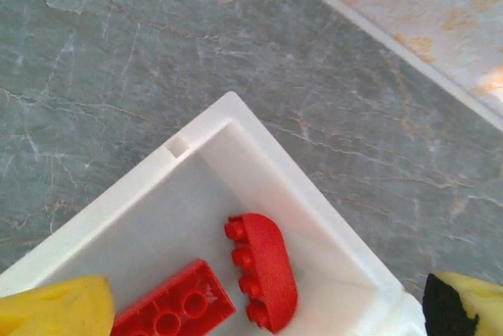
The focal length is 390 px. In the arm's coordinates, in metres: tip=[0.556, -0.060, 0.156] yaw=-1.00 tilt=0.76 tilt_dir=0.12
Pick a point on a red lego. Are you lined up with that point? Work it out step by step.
Red lego: at (164, 322)
Spot straight below the gripper: (175, 263)
Gap right in the picture ~ -0.008 m
Gap up in the picture ~ -0.027 m
Picture right, in the arm's axes = (cos(yaw), sin(yaw)) = (cos(-1.00), sin(-1.00)) = (0.540, -0.841)
Picture up, in the arm's axes = (-sin(yaw), cos(yaw)) = (0.841, 0.540)
Move = gap right * picture right + gap up * picture up = -0.008 * (0.540, -0.841) + (-0.027) * (0.841, 0.540) = (-0.027, -0.008) m
Target = tip + move = (0.556, -0.060) + (-0.027, -0.008) = (0.529, -0.068) m
Distance to move = sqrt((-0.027)**2 + (-0.008)**2) = 0.028 m
Lined up (within 0.02 m)? 0.028 >= 0.02, so no
